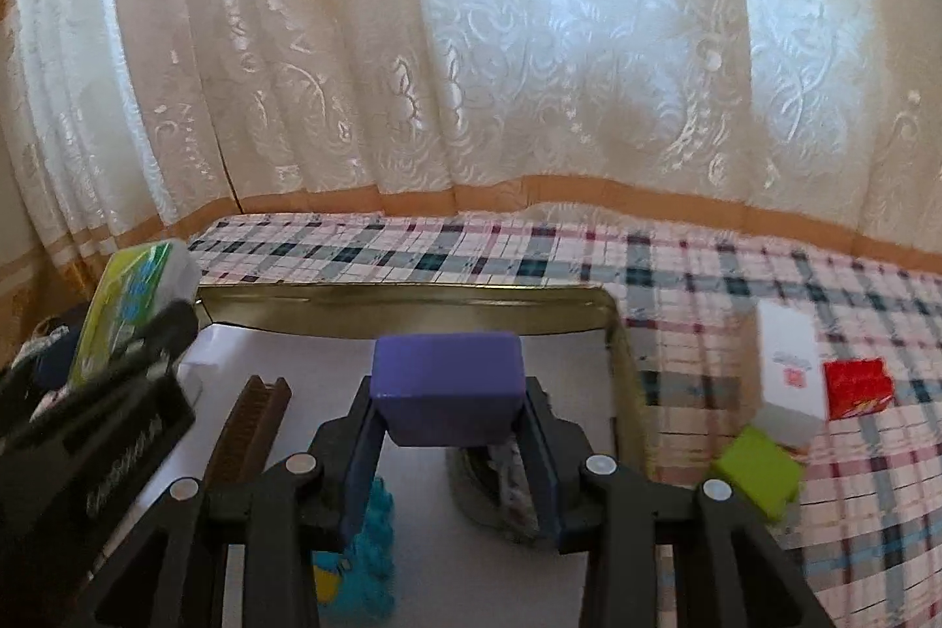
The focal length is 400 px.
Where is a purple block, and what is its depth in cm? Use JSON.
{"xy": [455, 389], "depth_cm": 9.5}
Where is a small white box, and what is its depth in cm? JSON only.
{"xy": [781, 375], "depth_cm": 13.5}
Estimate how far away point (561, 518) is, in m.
0.07
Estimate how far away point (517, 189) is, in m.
0.37
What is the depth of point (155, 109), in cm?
38.7
